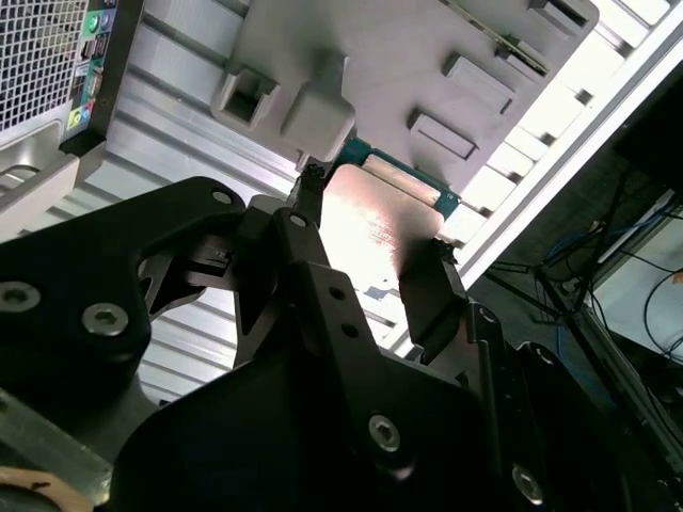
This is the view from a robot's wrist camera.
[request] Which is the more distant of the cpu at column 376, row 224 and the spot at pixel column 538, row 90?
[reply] spot at pixel column 538, row 90
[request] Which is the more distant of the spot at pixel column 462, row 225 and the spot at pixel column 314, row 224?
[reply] spot at pixel column 462, row 225
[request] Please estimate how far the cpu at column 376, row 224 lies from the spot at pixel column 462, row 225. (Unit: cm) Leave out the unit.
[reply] 27.4
